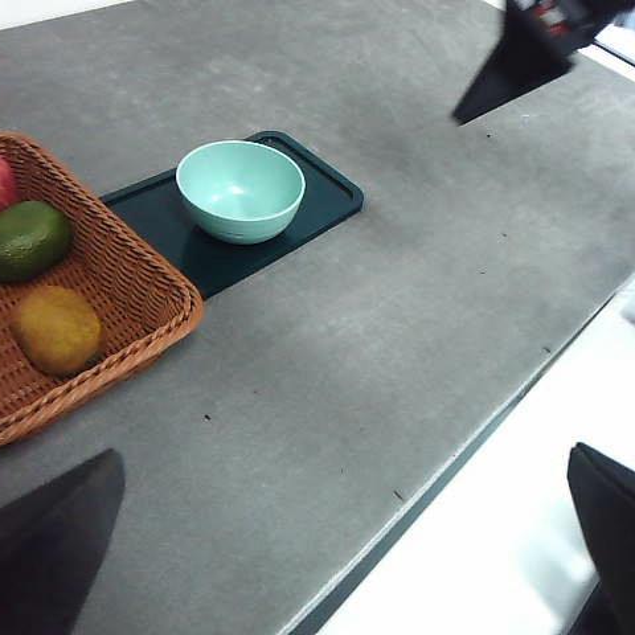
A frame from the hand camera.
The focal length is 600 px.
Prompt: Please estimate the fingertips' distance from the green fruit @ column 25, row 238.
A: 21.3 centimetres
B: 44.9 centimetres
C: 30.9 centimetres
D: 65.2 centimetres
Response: B: 44.9 centimetres

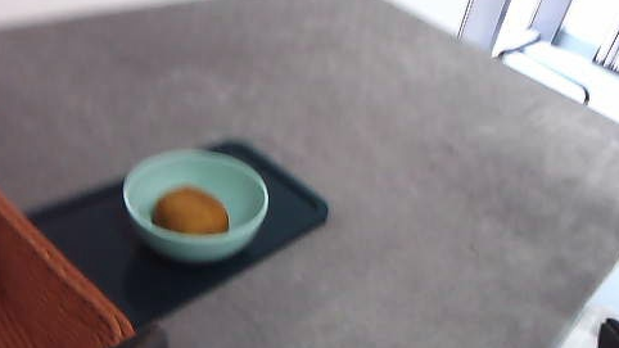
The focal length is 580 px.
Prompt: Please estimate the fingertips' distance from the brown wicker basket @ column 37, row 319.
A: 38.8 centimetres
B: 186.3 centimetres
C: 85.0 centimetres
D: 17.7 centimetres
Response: A: 38.8 centimetres

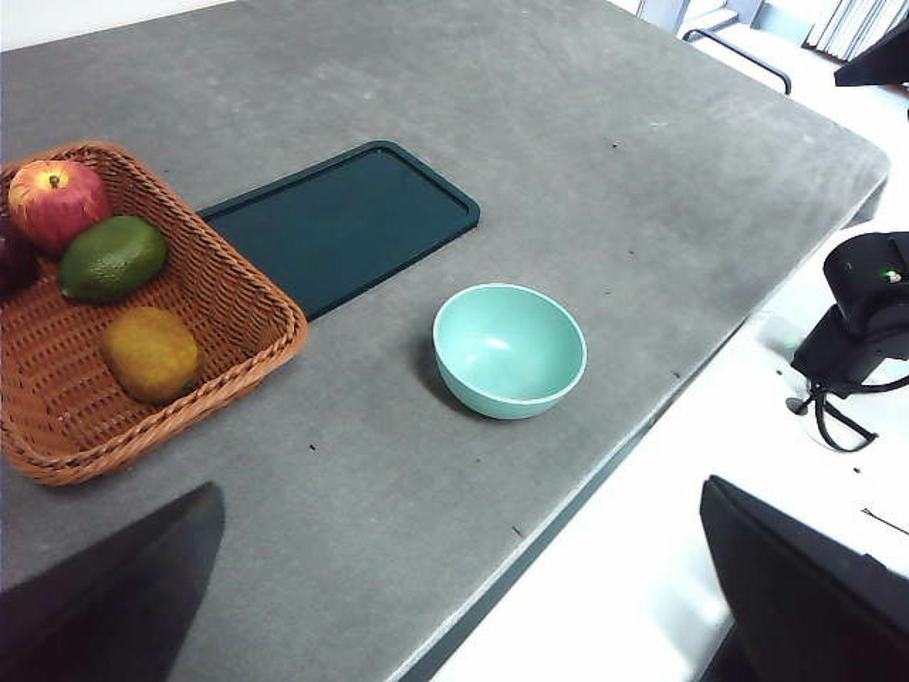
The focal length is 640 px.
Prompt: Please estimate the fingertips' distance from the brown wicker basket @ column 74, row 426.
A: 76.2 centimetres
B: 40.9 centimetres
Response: B: 40.9 centimetres

